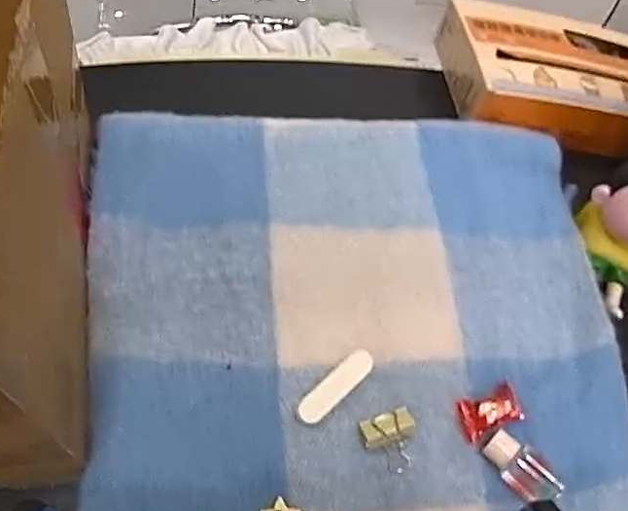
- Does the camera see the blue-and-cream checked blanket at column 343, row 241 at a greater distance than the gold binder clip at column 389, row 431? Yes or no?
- Yes.
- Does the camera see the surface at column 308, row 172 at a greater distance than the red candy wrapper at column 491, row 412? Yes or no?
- Yes.
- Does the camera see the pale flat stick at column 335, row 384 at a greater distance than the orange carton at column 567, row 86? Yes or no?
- No.
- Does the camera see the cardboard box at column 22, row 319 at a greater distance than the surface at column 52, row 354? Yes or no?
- No.
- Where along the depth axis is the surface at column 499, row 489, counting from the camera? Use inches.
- 14.1 in.
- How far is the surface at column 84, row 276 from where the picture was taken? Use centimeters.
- 35.9 cm.
